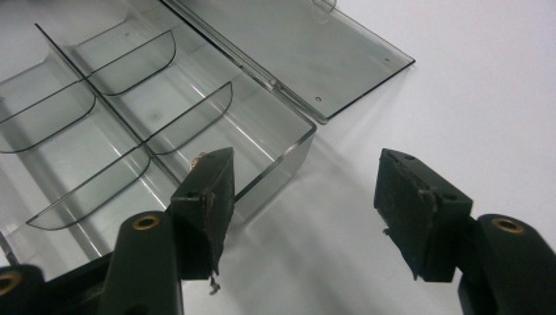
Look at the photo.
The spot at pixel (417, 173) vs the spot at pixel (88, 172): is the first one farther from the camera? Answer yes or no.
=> No
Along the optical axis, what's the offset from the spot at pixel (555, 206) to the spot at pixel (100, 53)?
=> Approx. 2.9cm
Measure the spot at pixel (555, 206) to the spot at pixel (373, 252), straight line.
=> Approx. 12.2cm
